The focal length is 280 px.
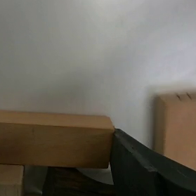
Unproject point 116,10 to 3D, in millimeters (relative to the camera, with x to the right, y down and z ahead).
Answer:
(8, -40, 130)

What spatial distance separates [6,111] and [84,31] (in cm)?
5.6

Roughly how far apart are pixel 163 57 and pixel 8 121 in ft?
0.269

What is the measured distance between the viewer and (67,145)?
0.135m

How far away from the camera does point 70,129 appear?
0.132 m

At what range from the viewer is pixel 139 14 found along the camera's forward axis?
0.436 ft

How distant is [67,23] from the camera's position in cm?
12.8

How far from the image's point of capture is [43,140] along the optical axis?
0.132 m

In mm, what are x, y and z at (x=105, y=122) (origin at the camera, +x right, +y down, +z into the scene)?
(3, 12, 142)

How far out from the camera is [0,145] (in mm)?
129

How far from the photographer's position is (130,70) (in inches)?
5.61

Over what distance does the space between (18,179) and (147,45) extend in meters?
0.089

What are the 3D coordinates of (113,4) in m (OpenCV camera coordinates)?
(0.007, -0.043, 0.129)

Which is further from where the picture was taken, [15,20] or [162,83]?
[162,83]

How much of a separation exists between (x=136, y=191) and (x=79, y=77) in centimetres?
6.1

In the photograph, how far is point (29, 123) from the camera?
128mm

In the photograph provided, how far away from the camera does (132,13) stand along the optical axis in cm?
13.2

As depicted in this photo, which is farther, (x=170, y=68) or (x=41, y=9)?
(x=170, y=68)

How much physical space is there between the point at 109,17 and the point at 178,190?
3.37 inches

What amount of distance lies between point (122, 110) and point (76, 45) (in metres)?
0.043
